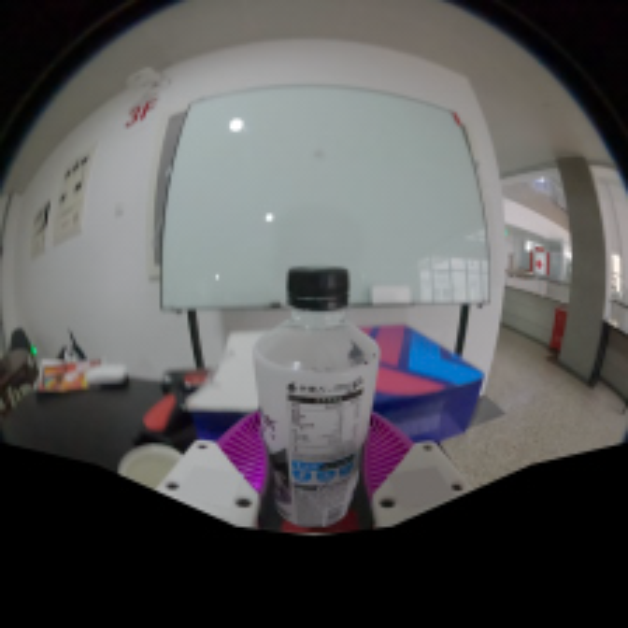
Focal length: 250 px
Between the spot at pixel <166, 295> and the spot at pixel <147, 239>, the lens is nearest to the spot at pixel <166, 295>.
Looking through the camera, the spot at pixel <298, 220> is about 28 inches away.
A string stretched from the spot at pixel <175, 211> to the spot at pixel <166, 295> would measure 12 inches.
